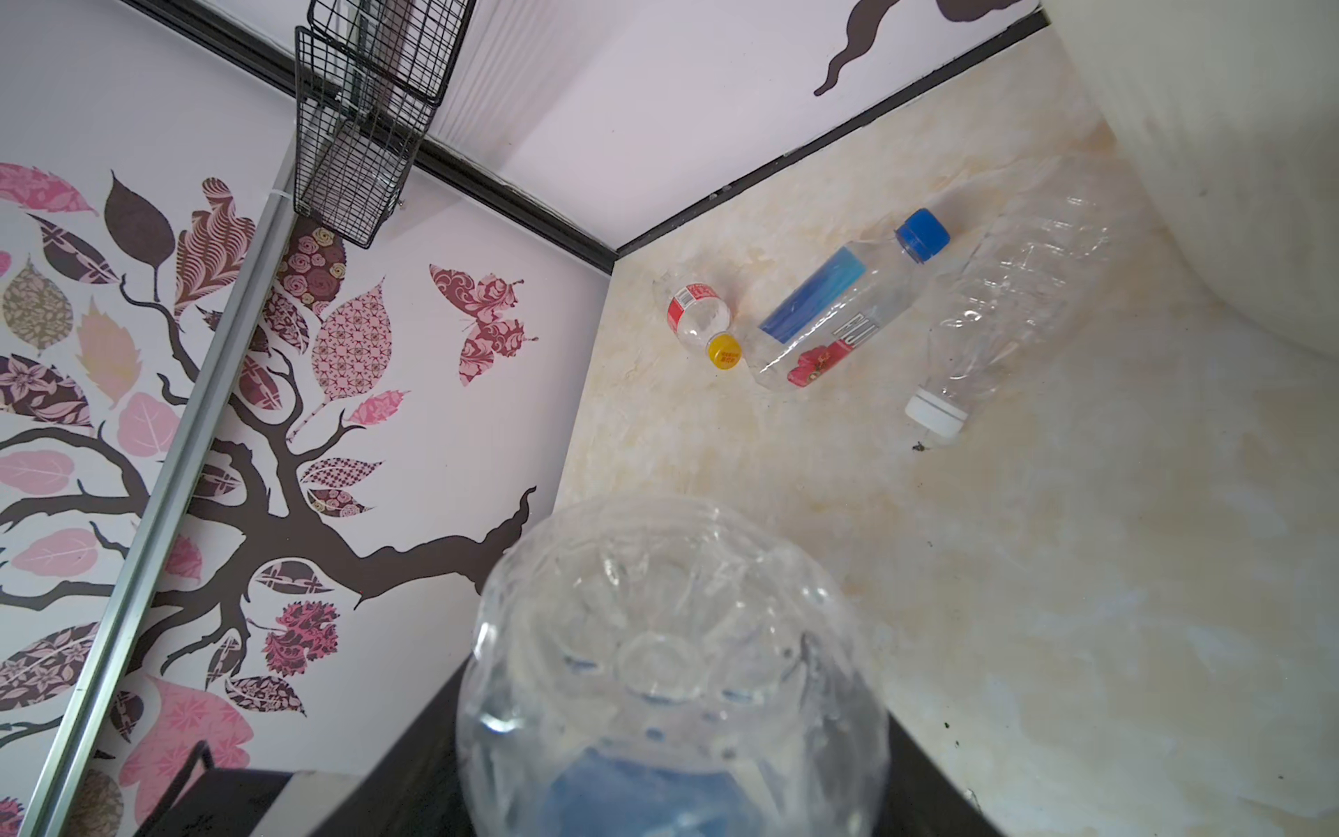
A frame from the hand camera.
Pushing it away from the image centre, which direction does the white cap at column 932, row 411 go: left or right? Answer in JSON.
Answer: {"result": "right"}
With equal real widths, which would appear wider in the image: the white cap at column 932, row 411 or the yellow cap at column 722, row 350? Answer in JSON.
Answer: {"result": "the white cap"}
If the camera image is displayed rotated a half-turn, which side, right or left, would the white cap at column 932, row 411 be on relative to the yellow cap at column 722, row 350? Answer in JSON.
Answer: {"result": "left"}
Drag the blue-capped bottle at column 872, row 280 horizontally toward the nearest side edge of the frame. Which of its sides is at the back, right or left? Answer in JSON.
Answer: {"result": "left"}
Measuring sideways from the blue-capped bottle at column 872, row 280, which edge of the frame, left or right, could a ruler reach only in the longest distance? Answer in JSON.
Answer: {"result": "left"}
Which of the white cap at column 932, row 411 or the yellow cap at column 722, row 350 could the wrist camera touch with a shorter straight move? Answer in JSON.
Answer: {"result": "the white cap"}
